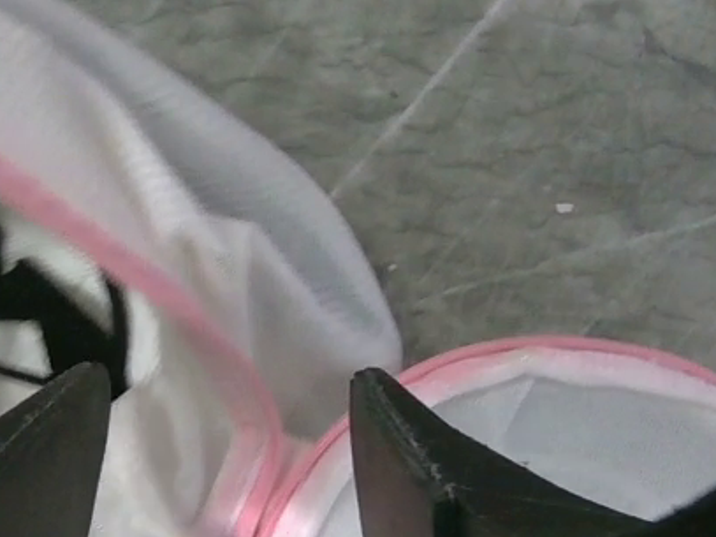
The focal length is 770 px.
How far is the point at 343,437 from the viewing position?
17.2cm

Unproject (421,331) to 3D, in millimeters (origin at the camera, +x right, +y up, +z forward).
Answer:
(17, -18, 216)

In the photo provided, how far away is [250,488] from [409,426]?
0.241ft

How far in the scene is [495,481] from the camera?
8.9cm

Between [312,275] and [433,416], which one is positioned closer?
[433,416]

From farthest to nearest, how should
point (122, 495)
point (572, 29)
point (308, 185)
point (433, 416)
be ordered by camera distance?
point (572, 29) > point (308, 185) > point (122, 495) > point (433, 416)

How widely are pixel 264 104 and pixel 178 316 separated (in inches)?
3.55

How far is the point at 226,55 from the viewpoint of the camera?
0.695ft

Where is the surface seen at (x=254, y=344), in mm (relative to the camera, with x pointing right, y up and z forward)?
(-22, -16, 158)

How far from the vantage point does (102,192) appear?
0.426 ft

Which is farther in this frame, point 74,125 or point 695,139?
point 695,139

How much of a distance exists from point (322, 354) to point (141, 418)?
0.141 ft

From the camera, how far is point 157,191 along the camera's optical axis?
0.448 ft

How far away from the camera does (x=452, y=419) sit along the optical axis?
0.18 metres

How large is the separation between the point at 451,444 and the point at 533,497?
0.02 meters

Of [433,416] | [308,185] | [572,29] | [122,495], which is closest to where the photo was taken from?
[433,416]

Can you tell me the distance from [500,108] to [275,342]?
9.4 centimetres

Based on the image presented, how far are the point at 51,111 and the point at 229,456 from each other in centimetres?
8.3

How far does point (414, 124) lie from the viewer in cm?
21.2

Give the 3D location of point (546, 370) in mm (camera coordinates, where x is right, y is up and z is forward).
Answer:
(41, -23, 175)

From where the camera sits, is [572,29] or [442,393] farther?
[572,29]

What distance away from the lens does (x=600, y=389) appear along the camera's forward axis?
0.18m

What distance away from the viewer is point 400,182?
0.21 meters
